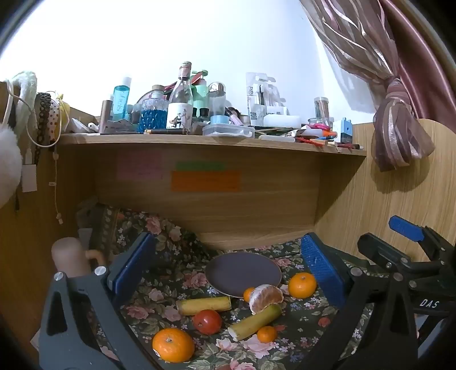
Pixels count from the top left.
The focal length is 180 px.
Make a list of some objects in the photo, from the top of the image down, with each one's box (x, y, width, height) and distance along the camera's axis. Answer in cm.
clear glass bottle: [166, 61, 27, 71], 30.1 cm
blue plastic bottle: [112, 77, 19, 44], 32.8 cm
clear glass bottle: [208, 82, 18, 35], 38.6 cm
clear glass bottle: [138, 85, 30, 48], 30.4 cm
clear plastic box: [203, 124, 52, 14], 28.5 cm
dark gray round plate: [205, 252, 77, 46], 41.6 cm
orange tangerine: [288, 272, 29, 27], 30.7 cm
peeled tangerine: [249, 284, 35, 31], 26.9 cm
orange tangerine: [243, 287, 12, 16], 29.4 cm
green-yellow cylindrical vegetable piece: [176, 296, 55, 19], 26.2 cm
green-yellow cylindrical vegetable piece: [228, 303, 53, 38], 20.8 cm
red tomato: [192, 309, 30, 26], 22.1 cm

